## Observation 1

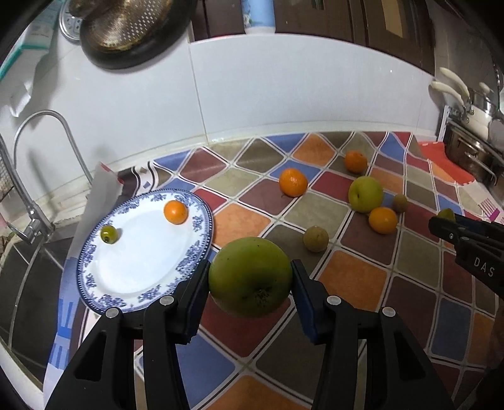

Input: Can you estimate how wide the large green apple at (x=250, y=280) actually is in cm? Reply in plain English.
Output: To fit around the large green apple at (x=250, y=280), the fingers should spread 4.5 cm.
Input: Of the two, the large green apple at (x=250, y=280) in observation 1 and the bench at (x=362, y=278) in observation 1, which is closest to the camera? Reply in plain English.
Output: Of the large green apple at (x=250, y=280) in observation 1 and the bench at (x=362, y=278) in observation 1, the one in front from the camera's view is the large green apple.
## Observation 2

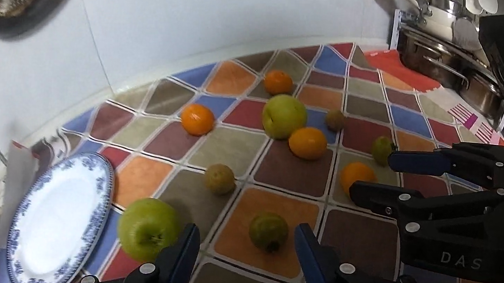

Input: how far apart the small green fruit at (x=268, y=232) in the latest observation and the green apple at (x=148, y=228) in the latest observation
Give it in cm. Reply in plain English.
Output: distance from the small green fruit at (x=268, y=232) in the latest observation to the green apple at (x=148, y=228) in the latest observation is roughly 8.2 cm
